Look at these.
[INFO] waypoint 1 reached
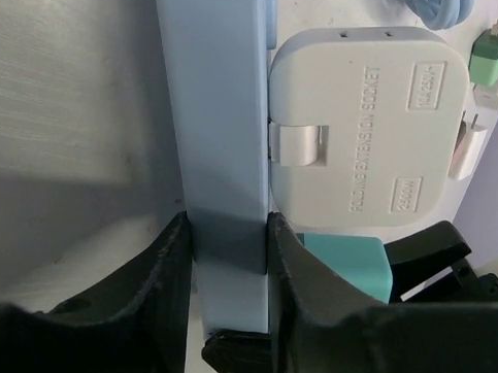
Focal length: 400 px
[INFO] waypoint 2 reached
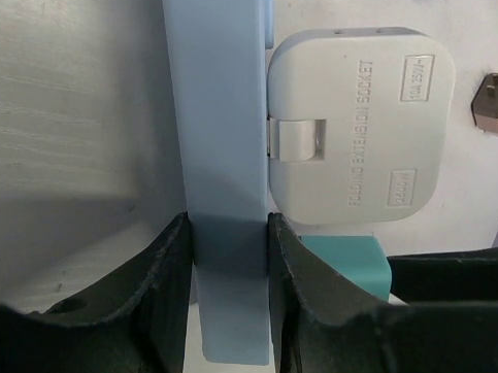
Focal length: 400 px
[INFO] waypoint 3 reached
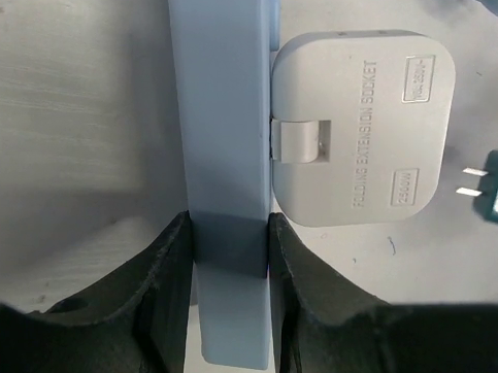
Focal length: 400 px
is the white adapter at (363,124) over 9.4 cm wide no
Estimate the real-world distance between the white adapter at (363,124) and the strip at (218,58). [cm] ~4.7 cm
